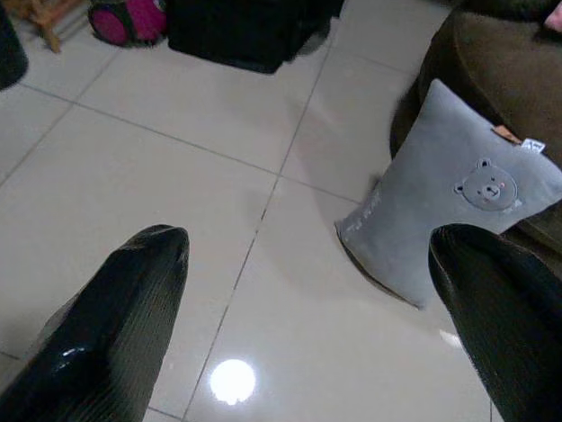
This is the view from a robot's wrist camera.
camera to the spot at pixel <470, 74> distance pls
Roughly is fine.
67cm

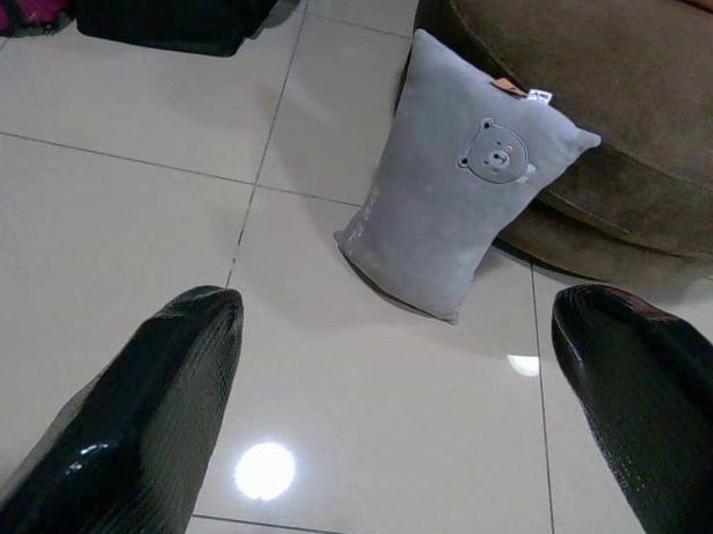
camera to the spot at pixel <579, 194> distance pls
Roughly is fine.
70cm

